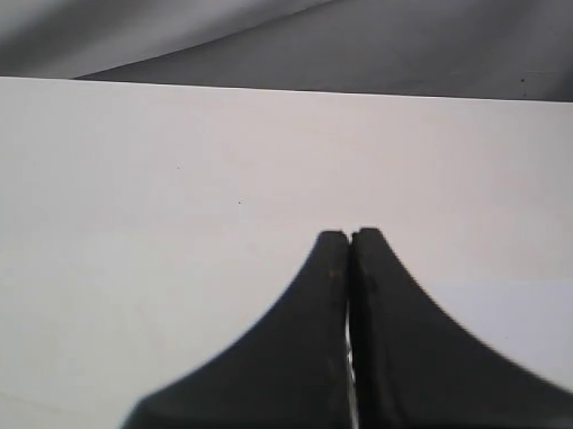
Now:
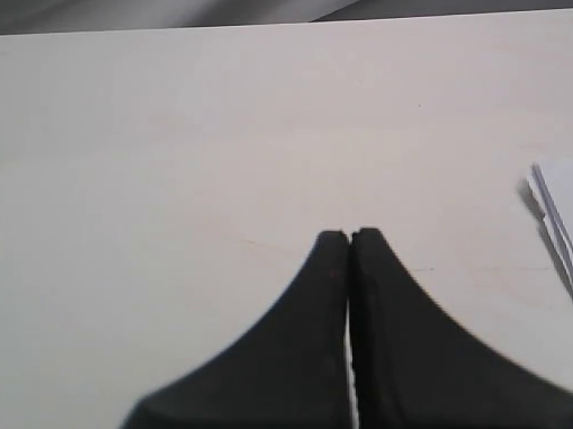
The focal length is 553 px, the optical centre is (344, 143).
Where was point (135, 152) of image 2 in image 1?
out of view
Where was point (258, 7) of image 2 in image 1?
[72, 42]
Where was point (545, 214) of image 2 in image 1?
hidden
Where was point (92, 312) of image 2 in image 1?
out of view
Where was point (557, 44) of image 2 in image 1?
[378, 137]
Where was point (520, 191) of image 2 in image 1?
hidden
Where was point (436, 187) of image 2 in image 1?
[246, 313]
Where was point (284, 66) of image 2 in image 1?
[90, 143]
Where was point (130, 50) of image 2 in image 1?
out of view
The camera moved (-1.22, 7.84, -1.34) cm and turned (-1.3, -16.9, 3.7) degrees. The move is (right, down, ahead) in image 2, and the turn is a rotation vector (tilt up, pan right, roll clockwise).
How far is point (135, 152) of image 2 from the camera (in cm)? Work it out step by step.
Same point in image 1: out of view, so can't triangulate
Estimated depth ≈ 46.1 cm
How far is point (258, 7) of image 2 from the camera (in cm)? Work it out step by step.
Same point in image 1: (72, 42)
Lens distortion: small
Without the rotation = (72, 42) rotated by (1.3, 16.9, -3.7) degrees = (247, 50)
Parallax in y = 50 - 7 = 43 px
Pixels from centre = 50 - 143 = -93 px
Depth = (focal length × move down - pixels from centre × move ahead) / parallax = (553 × 7.84 - (-93) × (-1.34)) / 43 = (4335.52 - 124.62) / 43 = 4210.9 / 43 = 97.9 cm
